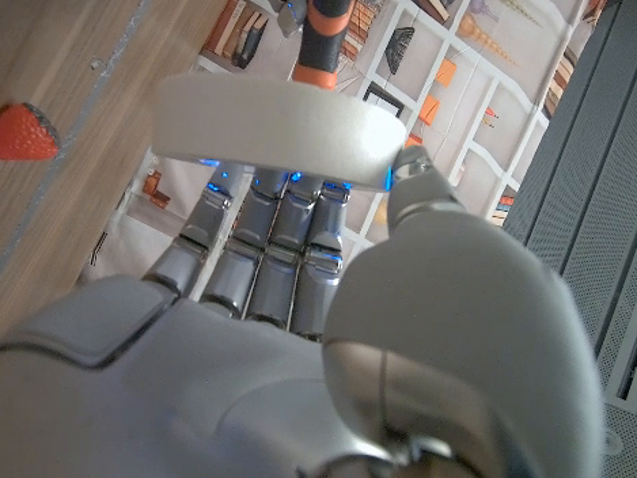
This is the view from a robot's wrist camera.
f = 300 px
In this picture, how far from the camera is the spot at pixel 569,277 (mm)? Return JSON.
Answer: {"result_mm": 1417}
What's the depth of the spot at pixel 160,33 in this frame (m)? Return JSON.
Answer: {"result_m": 0.419}
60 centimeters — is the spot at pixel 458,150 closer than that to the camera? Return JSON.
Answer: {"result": false}
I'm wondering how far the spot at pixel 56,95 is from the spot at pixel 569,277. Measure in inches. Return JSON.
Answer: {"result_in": 69.1}
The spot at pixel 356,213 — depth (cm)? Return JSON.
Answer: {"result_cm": 73.5}
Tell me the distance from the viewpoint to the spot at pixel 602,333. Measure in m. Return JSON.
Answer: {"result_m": 1.226}
